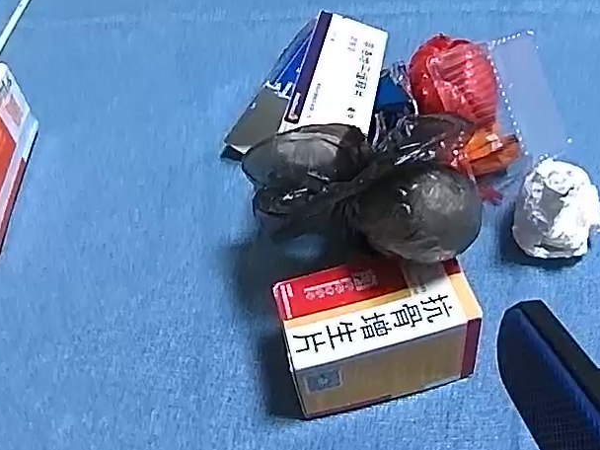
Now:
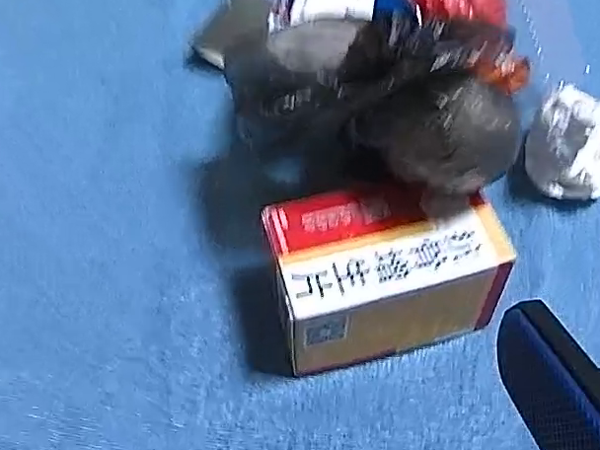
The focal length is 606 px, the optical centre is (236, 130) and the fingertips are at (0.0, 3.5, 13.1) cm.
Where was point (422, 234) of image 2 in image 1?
[403, 299]
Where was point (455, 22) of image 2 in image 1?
[435, 115]
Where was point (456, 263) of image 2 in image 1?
[430, 322]
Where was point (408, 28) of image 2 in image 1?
[383, 130]
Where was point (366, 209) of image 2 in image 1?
[357, 280]
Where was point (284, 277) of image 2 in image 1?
[288, 338]
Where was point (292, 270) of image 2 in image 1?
[294, 332]
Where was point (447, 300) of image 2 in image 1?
[424, 353]
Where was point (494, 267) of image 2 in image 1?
[463, 324]
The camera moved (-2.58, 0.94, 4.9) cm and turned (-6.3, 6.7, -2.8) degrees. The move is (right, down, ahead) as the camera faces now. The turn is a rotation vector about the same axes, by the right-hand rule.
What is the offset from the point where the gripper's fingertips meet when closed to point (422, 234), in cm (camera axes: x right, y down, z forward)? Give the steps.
In image 1: (403, 299)
Lens distortion: large, but it has little effect on this depth
Without the rotation = (403, 299) rotated by (6.3, -6.7, 2.8) degrees = (319, 232)
Disparity in x = 319 − 422 = -103 px
Pixels from centre = 319 − 236 = 83 px
Depth = (focal length × move right − pixels from centre × move ahead) ÷ disparity = (606 × (-2.58) − 83 × 4.9) ÷ (-103) = (-1563.48 − 406.7) ÷ (-103) = -1970.18 ÷ (-103) = 19.1 cm
Right of the camera ≈ 6.1 cm
Down from the camera ≈ 3.4 cm
From the fingertips = (right, down, depth) − fingertips = (6.1, 3.4, 19.1) − (0.0, 3.5, 13.1) = (6.1, -0.1, 6.0) cm
Is that point where the fingertips would close? no
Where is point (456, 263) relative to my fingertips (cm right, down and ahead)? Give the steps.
In image 1: (430, 322)
Lens distortion: large, but it has little effect on this depth
Without the rotation = (430, 322) rotated by (6.3, -6.7, 2.8) degrees = (343, 253)
Disparity in x = 343 − 456 = -113 px
Pixels from centre = 343 − 236 = 107 px
Depth = (focal length × move right − pixels from centre × move ahead) ÷ disparity = (606 × (-2.58) − 107 × 4.9) ÷ (-113) = (-1563.48 − 524.3) ÷ (-113) = -2087.78 ÷ (-113) = 18.5 cm
Right of the camera ≈ 7.1 cm
Down from the camera ≈ 4.3 cm
From the fingertips = (right, down, depth) − fingertips = (7.1, 4.3, 18.5) − (0.0, 3.5, 13.1) = (7.1, 0.8, 5.4) cm
Is that point where the fingertips would close? no
